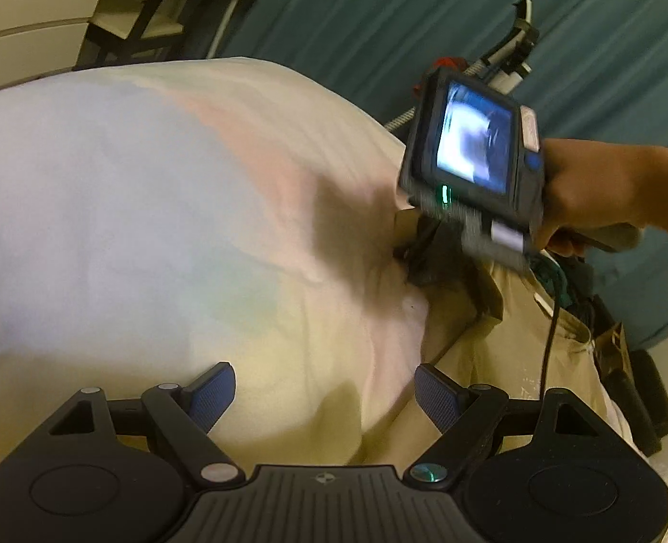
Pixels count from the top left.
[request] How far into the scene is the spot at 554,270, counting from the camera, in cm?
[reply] Approximately 111.6 cm.
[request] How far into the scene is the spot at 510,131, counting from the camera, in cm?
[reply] Approximately 18.3 cm.
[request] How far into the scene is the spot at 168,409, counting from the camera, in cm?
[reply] Approximately 8.3 cm.
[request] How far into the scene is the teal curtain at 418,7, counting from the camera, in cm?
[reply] Approximately 117.7 cm.
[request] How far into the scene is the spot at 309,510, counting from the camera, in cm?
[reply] Approximately 5.0 cm.
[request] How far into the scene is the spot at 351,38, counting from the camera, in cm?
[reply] Approximately 132.8 cm.
